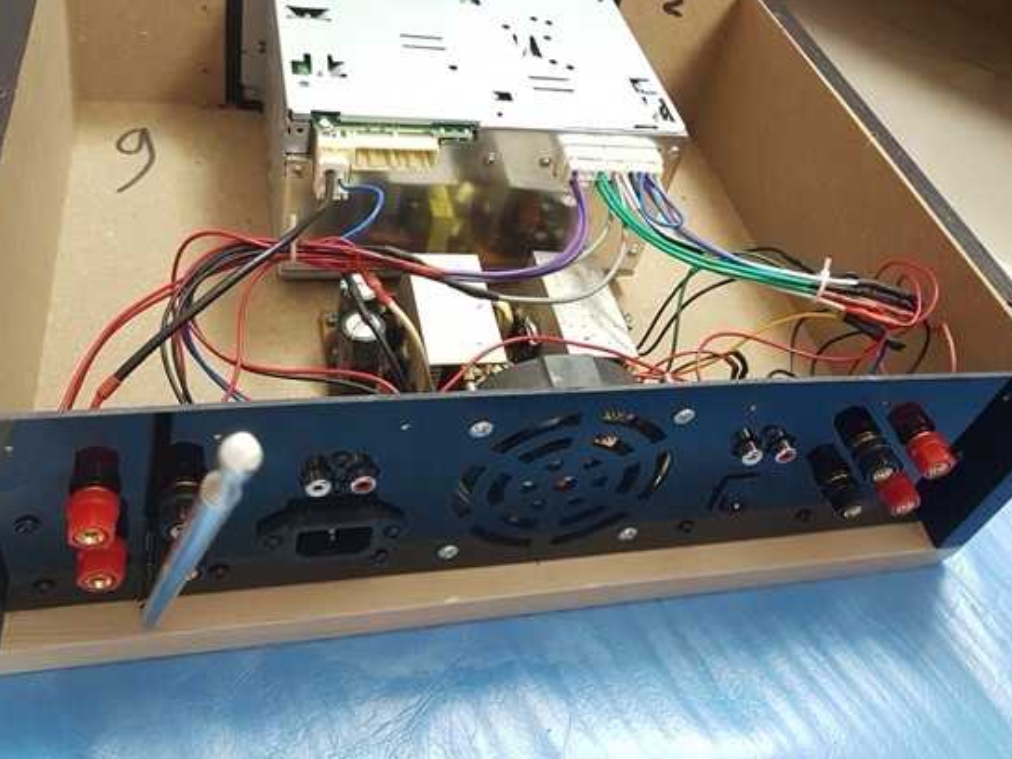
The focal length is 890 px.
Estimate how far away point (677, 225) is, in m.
0.40
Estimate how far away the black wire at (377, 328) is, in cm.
33.6
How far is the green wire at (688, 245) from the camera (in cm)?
40.0
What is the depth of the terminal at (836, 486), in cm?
32.2
